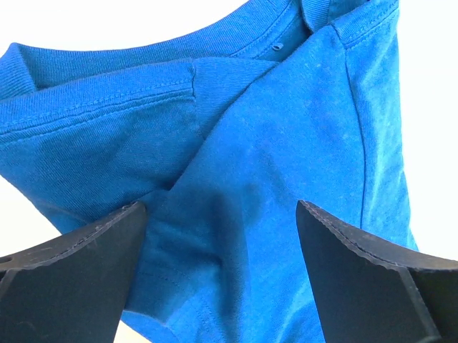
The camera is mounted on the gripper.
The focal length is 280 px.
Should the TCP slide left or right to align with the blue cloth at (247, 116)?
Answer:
Right
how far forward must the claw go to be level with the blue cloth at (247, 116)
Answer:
43 millimetres
